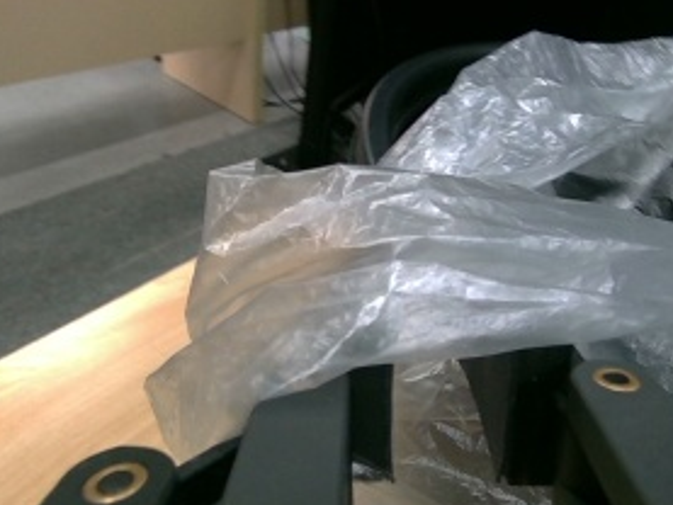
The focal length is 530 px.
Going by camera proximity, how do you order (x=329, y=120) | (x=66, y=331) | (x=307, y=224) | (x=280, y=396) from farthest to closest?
(x=329, y=120)
(x=66, y=331)
(x=307, y=224)
(x=280, y=396)

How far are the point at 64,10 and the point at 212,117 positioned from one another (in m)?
0.717

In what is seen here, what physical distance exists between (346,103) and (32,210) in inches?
38.88

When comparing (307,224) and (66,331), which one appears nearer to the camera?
(307,224)

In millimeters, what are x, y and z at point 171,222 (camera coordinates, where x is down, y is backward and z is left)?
(-88, -1595, 481)

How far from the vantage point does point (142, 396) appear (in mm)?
389

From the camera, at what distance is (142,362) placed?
41.2 centimetres

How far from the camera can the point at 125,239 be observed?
1.513m

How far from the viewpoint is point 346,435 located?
64mm

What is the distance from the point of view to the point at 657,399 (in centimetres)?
6.2

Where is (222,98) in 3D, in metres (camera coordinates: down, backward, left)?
(-0.630, -2.213, 0.461)

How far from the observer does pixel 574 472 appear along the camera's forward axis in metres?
0.070

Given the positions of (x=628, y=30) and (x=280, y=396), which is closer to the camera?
(x=280, y=396)

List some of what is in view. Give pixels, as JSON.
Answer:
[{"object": "crumpled bag film", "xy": [450, 265]}]

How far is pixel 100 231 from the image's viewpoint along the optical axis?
1527 mm

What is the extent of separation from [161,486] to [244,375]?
1.9 cm

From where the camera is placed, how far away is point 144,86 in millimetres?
2273

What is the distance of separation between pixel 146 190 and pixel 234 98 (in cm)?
65.1
